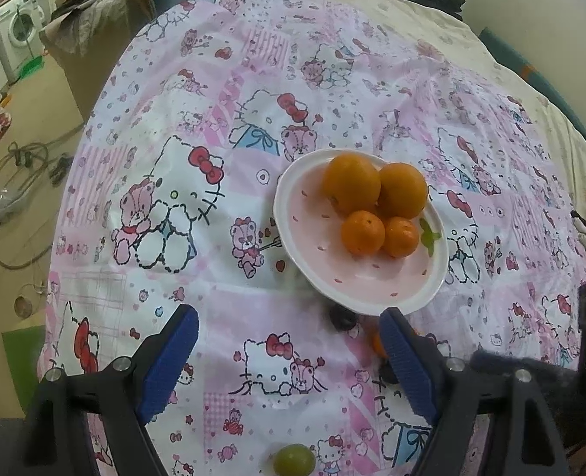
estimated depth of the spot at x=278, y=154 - 28.4 cm.
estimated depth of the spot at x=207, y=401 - 16.2 cm.
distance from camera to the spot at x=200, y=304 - 19.6 cm.
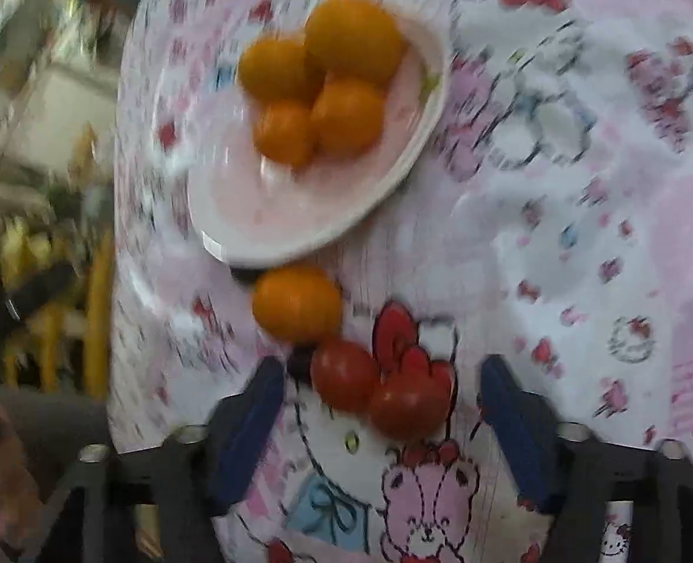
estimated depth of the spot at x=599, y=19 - 11.5 cm.
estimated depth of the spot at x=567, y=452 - 6.5 cm.
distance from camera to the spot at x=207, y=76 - 30.6 cm.
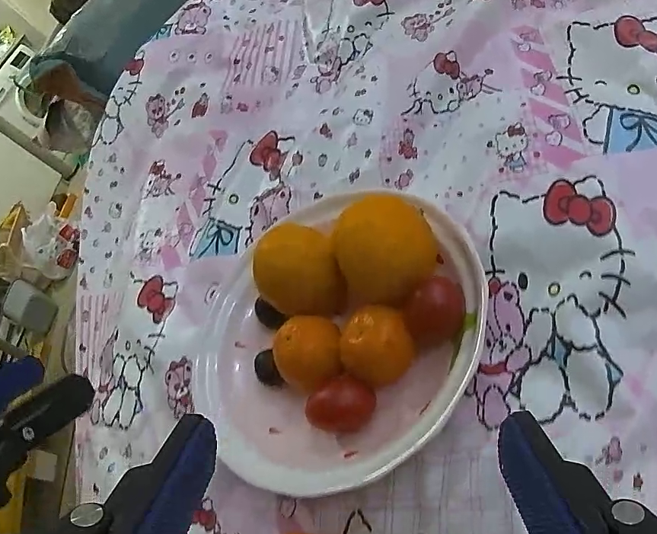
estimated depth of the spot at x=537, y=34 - 31.0 cm.
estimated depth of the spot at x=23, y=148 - 220.0 cm.
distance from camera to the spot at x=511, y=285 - 23.6 cm.
